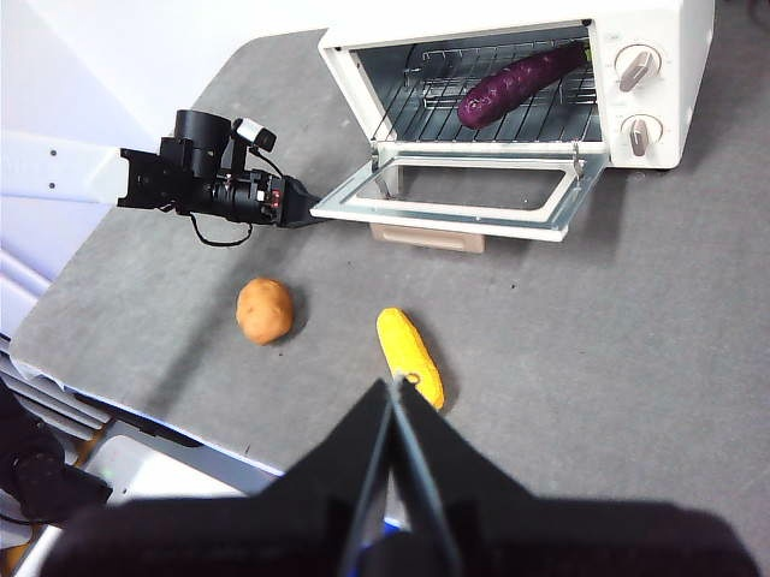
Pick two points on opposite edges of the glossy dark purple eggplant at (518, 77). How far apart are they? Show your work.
Real span: about 3.9 cm
Endpoints: (511, 64), (530, 96)
Span in pixels = sqrt((530 - 511)^2 + (96 - 64)^2) = 37 px
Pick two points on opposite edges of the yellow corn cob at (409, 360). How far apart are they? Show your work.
Real span: about 4.4 cm
Endpoints: (390, 371), (429, 350)
Span in pixels = sqrt((429 - 390)^2 + (371 - 350)^2) = 44 px
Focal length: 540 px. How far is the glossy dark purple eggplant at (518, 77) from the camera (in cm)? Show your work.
Distance from the camera = focal length * real span / span in pixels = 540 * 3.9 / 37 = 56.9 cm
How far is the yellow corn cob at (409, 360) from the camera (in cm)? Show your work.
Distance from the camera = focal length * real span / span in pixels = 540 * 4.4 / 44 = 54.0 cm
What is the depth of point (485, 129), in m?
0.666
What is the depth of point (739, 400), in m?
0.430
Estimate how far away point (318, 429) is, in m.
0.562
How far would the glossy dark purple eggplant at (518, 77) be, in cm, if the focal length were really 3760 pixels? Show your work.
Distance from the camera = focal length * real span / span in pixels = 3760 * 3.9 / 37 = 396.3 cm
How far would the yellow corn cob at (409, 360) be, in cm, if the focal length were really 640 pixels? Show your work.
Distance from the camera = focal length * real span / span in pixels = 640 * 4.4 / 44 = 64.0 cm
